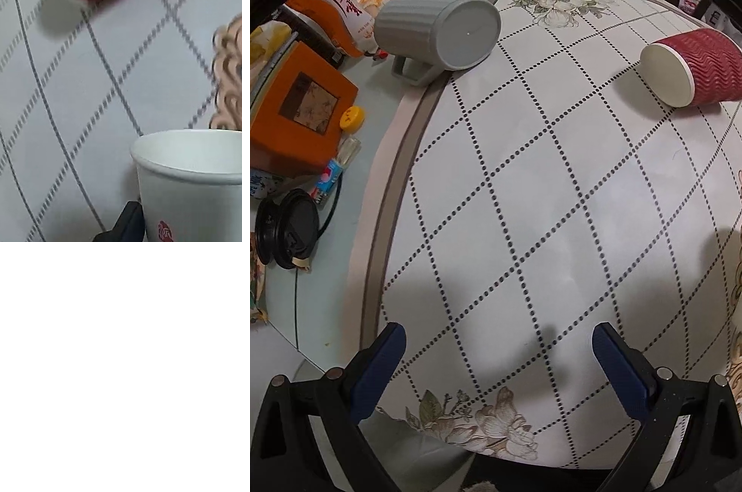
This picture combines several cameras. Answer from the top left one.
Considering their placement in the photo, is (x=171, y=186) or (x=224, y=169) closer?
(x=171, y=186)

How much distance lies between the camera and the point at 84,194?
0.645ft

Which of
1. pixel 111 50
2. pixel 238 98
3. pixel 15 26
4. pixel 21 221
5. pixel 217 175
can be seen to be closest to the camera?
pixel 217 175

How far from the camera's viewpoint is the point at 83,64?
0.677 feet

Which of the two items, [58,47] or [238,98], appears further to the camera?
[58,47]

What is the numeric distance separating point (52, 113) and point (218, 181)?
6.31 inches

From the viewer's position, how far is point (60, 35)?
0.219 m

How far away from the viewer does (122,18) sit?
0.651 feet

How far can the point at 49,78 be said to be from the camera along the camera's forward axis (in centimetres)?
21.8

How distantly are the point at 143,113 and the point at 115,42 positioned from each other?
0.188 ft

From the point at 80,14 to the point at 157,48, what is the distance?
0.075 metres

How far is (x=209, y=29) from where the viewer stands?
0.566 feet

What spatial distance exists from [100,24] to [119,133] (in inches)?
3.32

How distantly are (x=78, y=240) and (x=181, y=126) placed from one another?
0.114 m

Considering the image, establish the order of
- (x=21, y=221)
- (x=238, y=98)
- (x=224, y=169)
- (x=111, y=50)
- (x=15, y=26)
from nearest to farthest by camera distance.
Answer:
1. (x=224, y=169)
2. (x=238, y=98)
3. (x=111, y=50)
4. (x=21, y=221)
5. (x=15, y=26)

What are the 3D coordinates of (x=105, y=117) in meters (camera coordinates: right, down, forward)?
(-0.011, -0.003, 0.195)

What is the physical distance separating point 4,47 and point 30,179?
0.404 feet

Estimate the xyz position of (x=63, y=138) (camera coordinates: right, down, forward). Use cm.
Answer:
(-4.4, 1.2, 20.7)

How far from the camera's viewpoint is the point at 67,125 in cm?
20.7

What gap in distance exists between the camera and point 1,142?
234mm

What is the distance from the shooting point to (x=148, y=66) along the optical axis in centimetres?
18.6

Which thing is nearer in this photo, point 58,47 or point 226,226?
point 226,226

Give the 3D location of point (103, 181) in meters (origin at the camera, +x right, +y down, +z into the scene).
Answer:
(-0.013, 0.041, 0.191)
